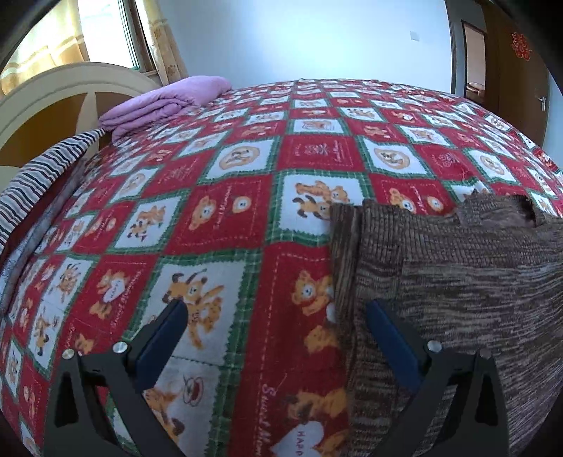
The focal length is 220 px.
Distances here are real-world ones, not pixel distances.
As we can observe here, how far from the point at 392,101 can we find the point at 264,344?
1.994 ft

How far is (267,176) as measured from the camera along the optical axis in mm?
216

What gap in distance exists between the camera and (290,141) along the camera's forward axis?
269 millimetres

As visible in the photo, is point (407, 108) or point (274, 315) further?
point (407, 108)

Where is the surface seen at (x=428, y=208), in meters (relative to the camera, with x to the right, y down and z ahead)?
(0.142, -0.028, 0.161)

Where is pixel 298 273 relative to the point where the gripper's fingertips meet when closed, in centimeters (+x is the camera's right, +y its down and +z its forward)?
(1.5, -1.3, 0.4)

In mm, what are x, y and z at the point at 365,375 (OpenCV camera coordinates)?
(43, 65, 81)

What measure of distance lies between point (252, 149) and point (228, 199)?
0.108m

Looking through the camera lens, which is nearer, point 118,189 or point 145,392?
point 145,392

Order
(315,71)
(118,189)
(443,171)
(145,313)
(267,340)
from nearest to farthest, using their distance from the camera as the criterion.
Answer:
(267,340)
(145,313)
(443,171)
(118,189)
(315,71)

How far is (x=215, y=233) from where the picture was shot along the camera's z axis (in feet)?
0.567

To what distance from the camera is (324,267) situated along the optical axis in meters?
0.135

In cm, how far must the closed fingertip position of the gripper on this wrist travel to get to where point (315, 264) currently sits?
3.3

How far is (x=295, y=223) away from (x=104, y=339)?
181mm

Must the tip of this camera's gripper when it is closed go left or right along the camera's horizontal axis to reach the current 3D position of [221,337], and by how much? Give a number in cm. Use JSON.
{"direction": "left", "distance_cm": 3.1}

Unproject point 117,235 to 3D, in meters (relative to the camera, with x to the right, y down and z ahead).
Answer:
(-0.184, -0.005, 0.203)

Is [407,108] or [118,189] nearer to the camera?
[118,189]

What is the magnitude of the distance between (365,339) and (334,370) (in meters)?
0.022

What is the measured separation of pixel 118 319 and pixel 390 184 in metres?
0.272

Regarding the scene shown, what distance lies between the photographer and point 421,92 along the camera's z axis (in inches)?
22.19

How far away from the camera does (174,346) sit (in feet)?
0.283

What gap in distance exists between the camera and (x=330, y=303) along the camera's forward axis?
116mm

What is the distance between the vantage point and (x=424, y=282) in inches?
4.25

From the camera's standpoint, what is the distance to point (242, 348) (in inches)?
4.19

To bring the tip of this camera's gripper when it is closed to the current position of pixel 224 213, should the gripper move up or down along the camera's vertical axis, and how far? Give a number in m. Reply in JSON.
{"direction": "up", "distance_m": 0.059}

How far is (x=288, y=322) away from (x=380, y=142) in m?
0.267

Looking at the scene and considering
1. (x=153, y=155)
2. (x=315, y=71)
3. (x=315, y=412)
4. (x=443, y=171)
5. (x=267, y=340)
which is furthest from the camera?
(x=315, y=71)
